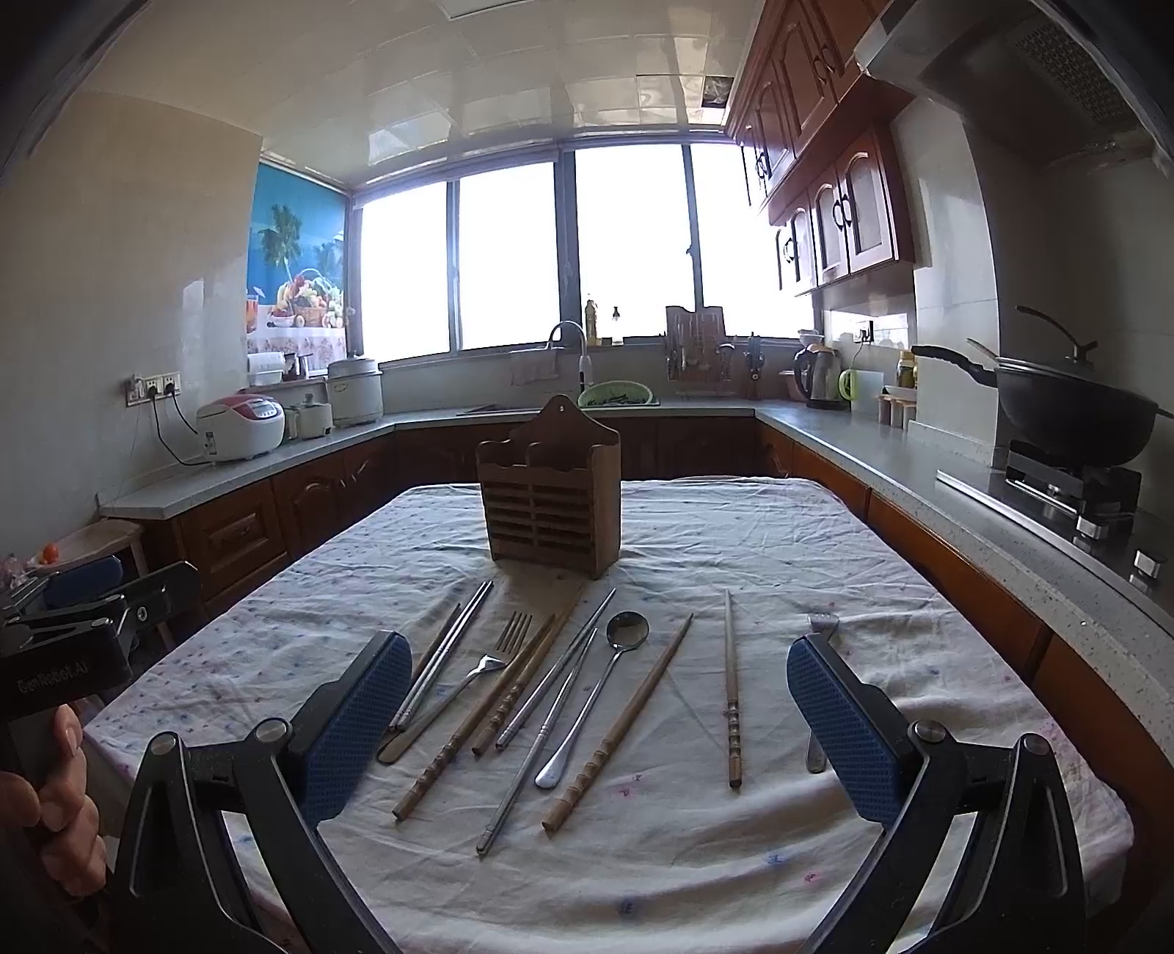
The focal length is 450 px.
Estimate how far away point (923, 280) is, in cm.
79.7
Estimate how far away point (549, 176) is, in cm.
201.9
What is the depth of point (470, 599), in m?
0.435
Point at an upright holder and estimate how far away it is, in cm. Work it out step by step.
Position in the image: (549, 503)
Endpoints: (548, 400), (548, 566)
Apparent span = 566 − 400 = 166 px
Real span ≈ 19.0 cm
Depth = focal length × real span ÷ apparent span = 450 × 19.0 ÷ 166 = 51.5 cm
